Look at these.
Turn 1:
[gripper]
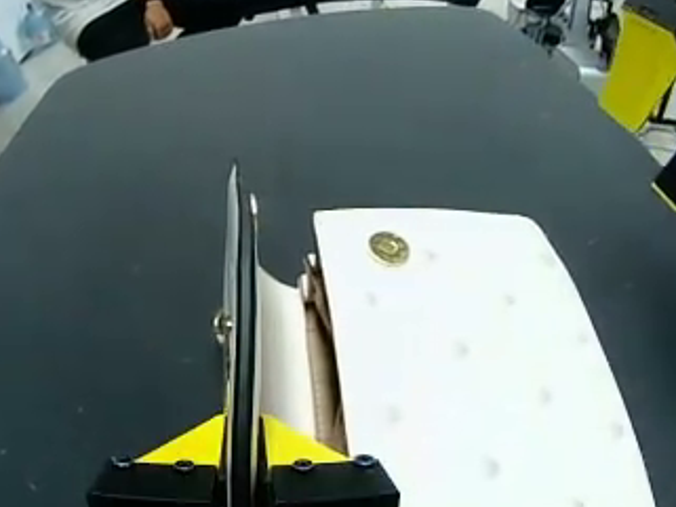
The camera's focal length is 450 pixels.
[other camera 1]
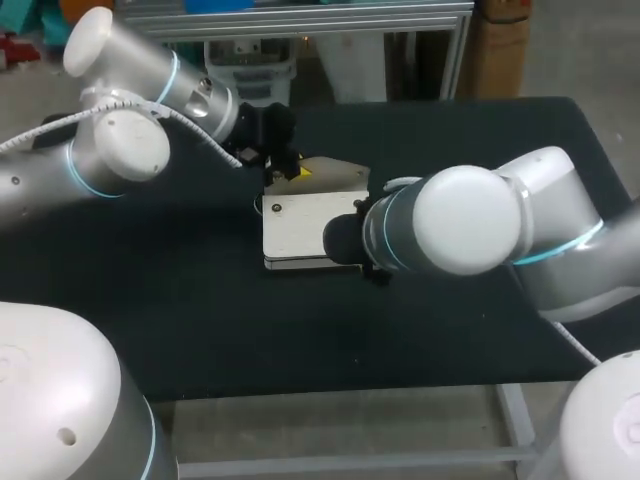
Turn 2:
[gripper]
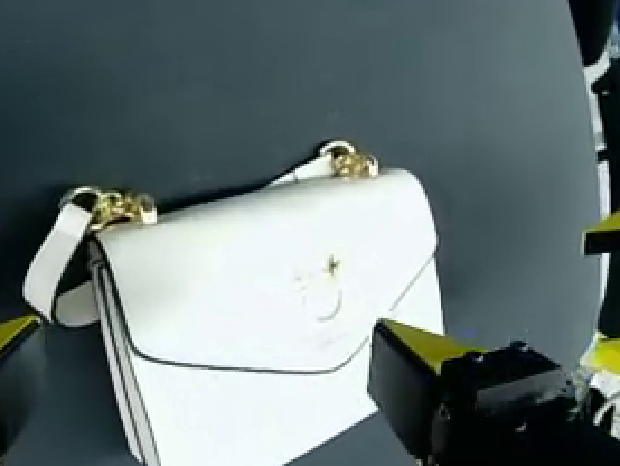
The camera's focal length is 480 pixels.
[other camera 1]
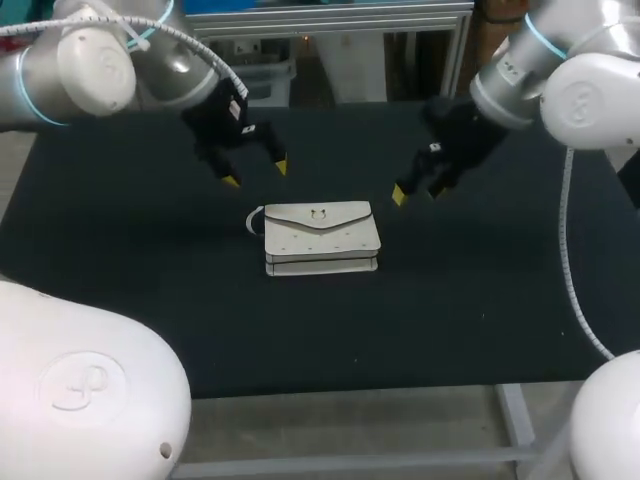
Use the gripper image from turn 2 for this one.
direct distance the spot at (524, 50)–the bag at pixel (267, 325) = 453 mm
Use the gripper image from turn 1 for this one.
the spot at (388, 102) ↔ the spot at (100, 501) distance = 398 mm
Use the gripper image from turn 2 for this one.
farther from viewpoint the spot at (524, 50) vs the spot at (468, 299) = the spot at (524, 50)
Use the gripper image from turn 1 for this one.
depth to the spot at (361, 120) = 384 mm
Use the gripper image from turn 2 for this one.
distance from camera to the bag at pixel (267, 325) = 216 mm
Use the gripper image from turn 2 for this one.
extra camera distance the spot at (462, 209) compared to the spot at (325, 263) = 165 mm
